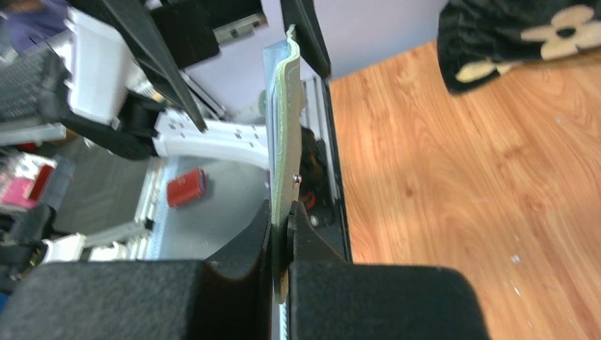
Looking through the camera, the point at column 465, row 258 is about 43.1 centimeters away.
The distance from the camera to the point at column 513, row 237 comes out to 41.7 centimeters.
Seen from the camera, of the point at column 534, row 179 and the point at column 369, row 47 the further one is the point at column 369, row 47.
Measured from the camera, the farther of the point at column 250, row 66 and the point at column 421, row 88 is the point at column 250, row 66.
The camera sees the point at column 118, row 241 at a depth of 81.3 centimeters.
